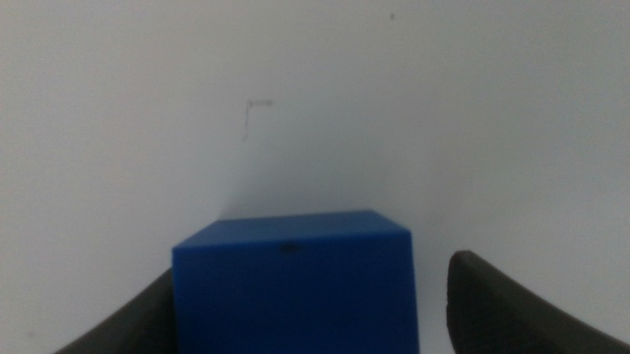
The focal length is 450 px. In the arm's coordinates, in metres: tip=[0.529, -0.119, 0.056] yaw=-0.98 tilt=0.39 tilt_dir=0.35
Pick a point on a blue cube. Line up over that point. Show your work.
Blue cube: at (296, 286)
Going straight down, the gripper lands at: (329, 293)
Error right in the image ≈ -0.010 m
Error up in the image ≈ 0.007 m
Image right, in the arm's axes = (cos(yaw), sin(yaw)) = (cos(-0.98), sin(-0.98)) = (0.557, -0.830)
Image up, in the arm's axes = (-sin(yaw), cos(yaw)) = (0.830, 0.557)
Move = error right × image right + error up × image up = -0.010 × (0.557, -0.830) + 0.007 × (0.830, 0.557) = (0.000, 0.012) m
Goal = tip + move = (0.529, -0.119) + (0.000, 0.012) = (0.529, -0.107) m
Distance to move = √(0.000² + 0.012²) = 0.012 m
Lined up already (within 0.02 m)? 0.012 < 0.02, so yes
